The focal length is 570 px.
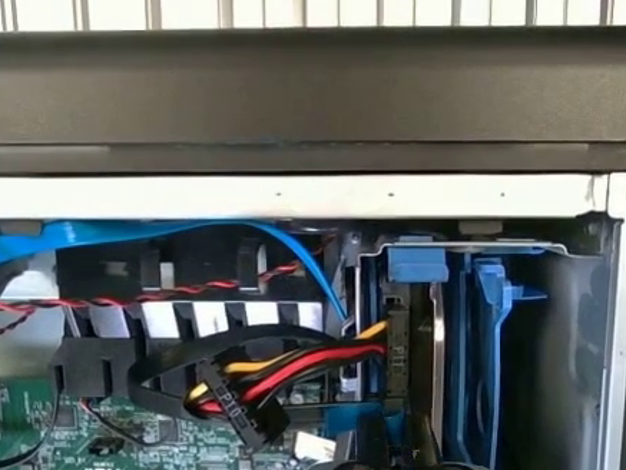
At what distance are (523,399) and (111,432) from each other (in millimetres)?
229

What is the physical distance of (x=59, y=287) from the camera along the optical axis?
0.225 metres

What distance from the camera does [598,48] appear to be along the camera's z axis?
0.138 meters

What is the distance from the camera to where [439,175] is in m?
0.141

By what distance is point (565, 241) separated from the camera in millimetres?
154

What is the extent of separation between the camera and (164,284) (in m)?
0.216

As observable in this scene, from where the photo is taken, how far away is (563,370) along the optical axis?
0.608 feet

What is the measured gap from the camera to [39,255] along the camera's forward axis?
0.225 metres

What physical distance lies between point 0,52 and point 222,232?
0.090 metres

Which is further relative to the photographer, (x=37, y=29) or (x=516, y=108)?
(x=37, y=29)

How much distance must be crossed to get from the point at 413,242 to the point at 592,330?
61 millimetres

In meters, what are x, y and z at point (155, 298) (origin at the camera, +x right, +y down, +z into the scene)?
(-0.059, 0.024, 0.215)

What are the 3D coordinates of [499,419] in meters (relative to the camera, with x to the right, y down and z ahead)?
(0.064, 0.063, 0.184)

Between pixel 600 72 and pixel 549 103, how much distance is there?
1.5 centimetres

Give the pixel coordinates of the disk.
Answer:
[411, 358]

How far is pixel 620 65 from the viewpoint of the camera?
5.33 inches

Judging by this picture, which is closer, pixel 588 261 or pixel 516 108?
pixel 516 108

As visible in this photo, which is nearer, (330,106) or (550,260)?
(330,106)
